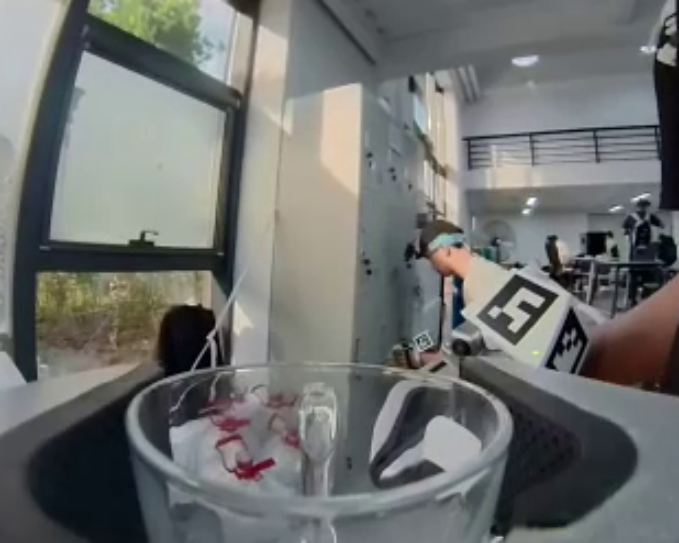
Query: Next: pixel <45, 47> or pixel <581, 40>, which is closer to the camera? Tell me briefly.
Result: In the comparison between pixel <45, 47> and pixel <581, 40>, the closer to the camera is pixel <45, 47>.
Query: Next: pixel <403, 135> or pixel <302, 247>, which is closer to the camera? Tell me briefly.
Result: In the comparison between pixel <403, 135> and pixel <302, 247>, the closer to the camera is pixel <302, 247>.
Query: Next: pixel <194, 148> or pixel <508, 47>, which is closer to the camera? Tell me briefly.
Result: In the comparison between pixel <194, 148> and pixel <508, 47>, the closer to the camera is pixel <194, 148>.
